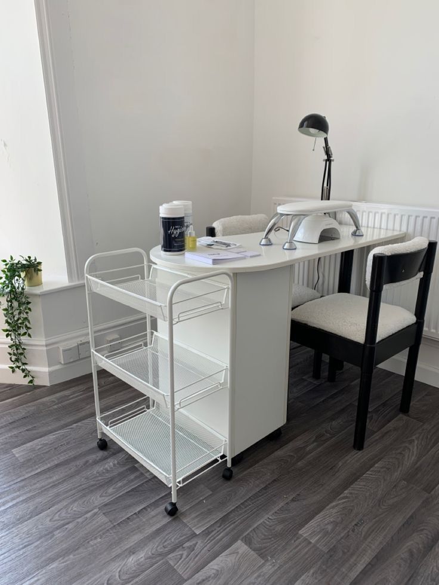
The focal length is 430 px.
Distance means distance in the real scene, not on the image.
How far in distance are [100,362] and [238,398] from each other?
0.56 metres

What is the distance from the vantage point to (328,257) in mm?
2492

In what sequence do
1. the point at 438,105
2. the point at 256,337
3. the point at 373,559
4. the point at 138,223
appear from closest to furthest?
the point at 373,559 → the point at 256,337 → the point at 438,105 → the point at 138,223

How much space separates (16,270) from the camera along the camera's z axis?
2.11 m

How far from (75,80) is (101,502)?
1.87m

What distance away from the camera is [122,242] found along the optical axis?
96.0 inches

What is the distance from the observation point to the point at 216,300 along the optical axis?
4.89 feet

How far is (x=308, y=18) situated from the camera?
247 centimetres

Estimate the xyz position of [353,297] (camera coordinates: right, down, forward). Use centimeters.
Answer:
(63, 2, 204)

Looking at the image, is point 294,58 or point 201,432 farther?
point 294,58

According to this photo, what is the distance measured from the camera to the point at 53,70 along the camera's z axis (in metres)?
2.00

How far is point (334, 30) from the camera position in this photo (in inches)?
93.0

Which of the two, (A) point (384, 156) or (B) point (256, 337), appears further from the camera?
(A) point (384, 156)

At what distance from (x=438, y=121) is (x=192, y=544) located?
2.06 metres

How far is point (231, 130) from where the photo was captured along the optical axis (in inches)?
111

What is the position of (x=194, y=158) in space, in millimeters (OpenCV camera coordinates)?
(-157, -826, 2672)

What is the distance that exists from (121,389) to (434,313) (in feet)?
5.29

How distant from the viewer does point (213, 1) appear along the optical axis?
254cm

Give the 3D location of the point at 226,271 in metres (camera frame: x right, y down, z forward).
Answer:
(0.02, -0.07, 1.38)

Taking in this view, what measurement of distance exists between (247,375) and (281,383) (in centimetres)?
23

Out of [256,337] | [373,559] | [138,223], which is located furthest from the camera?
[138,223]

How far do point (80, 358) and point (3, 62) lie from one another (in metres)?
1.52

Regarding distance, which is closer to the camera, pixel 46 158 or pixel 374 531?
pixel 374 531
